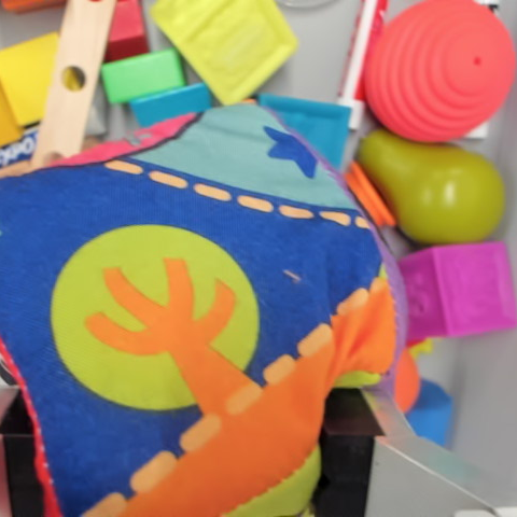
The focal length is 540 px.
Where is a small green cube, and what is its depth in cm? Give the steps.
Position in the image: (153, 72)
Opposite edges: (105, 85), (181, 66)
Apparent size = sqrt((181 - 105)^2 + (85 - 66)^2) = 78 px
Real size: about 4.6 cm
Depth = focal length * real size / apparent size = 540 * 4.6 / 78 = 31.8 cm
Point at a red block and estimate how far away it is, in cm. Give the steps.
Position in the image: (126, 37)
Opposite edges: (111, 31), (144, 31)
Apparent size = 144 - 111 = 33 px
Real size: about 2.0 cm
Depth = focal length * real size / apparent size = 540 * 2.0 / 33 = 32.7 cm
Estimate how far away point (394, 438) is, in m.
0.091
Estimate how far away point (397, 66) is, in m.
0.309
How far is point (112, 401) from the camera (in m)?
0.077
